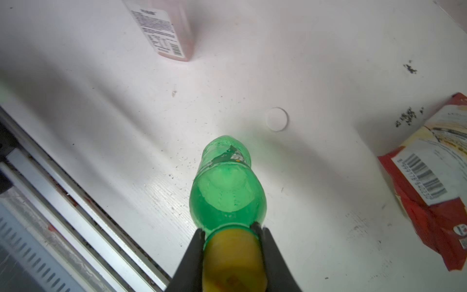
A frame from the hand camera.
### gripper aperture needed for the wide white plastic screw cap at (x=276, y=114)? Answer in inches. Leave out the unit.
1.6

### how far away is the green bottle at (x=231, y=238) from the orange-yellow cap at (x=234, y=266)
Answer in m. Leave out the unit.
0.010

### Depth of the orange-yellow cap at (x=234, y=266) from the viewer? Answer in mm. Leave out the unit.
68

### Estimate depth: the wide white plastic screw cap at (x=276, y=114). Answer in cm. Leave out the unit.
30.0

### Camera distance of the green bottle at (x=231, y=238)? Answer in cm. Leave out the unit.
7.6

